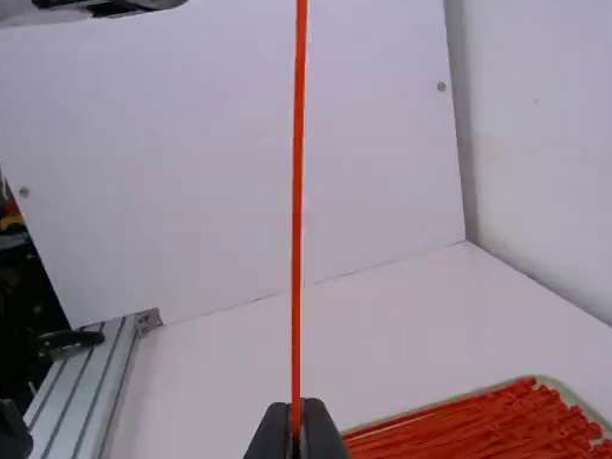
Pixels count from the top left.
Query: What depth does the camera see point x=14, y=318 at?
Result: 68.8 inches
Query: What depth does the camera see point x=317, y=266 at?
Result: 34.9 inches
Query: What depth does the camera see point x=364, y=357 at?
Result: 25.2 inches
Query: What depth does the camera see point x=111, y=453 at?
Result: 21.9 inches
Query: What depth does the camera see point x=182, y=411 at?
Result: 24.0 inches
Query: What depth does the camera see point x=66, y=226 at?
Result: 30.6 inches
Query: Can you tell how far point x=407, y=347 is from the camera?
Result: 25.4 inches
